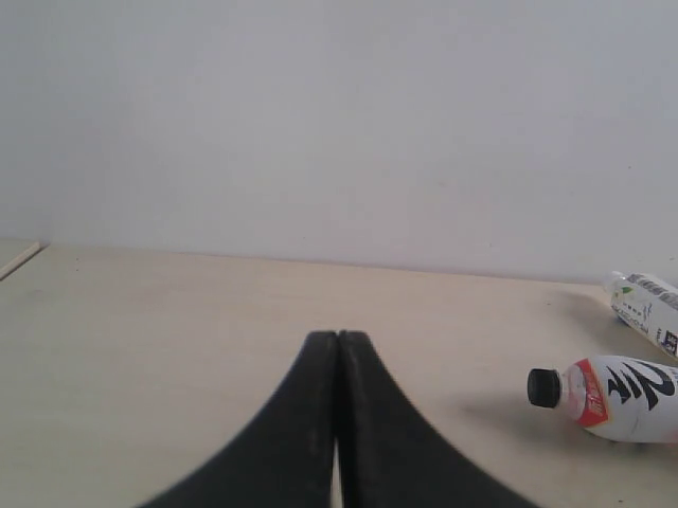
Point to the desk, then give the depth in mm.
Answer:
(159, 318), 567 mm

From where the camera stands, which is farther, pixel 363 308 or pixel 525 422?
pixel 363 308

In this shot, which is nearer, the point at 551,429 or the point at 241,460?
the point at 241,460

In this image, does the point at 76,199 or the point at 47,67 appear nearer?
the point at 47,67

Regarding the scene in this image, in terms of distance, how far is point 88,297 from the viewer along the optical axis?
59.7 centimetres

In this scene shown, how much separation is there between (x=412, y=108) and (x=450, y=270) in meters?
0.238

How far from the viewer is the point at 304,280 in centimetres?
66.9

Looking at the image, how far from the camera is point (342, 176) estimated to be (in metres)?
0.667

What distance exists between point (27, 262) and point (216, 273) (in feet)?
0.782

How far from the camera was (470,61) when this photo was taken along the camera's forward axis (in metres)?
0.597

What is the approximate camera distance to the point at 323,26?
0.583 m

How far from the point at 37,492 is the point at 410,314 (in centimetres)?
39.1

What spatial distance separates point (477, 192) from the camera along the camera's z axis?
67.4 cm

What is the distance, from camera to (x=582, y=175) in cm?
65.9

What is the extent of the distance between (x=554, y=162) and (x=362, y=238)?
0.853 ft

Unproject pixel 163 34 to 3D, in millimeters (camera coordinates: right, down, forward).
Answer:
(-195, -221, 591)

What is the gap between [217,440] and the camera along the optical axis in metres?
0.410

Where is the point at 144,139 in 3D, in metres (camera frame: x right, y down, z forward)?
(-0.239, -0.113, 0.650)
